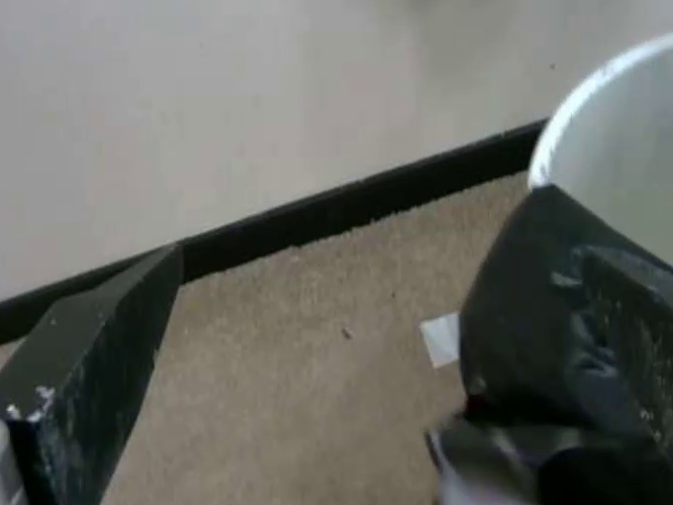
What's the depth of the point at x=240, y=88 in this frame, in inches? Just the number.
22.9
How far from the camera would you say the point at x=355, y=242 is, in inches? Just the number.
26.7
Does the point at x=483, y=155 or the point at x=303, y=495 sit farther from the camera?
point at x=483, y=155
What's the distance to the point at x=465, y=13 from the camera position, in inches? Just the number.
22.8
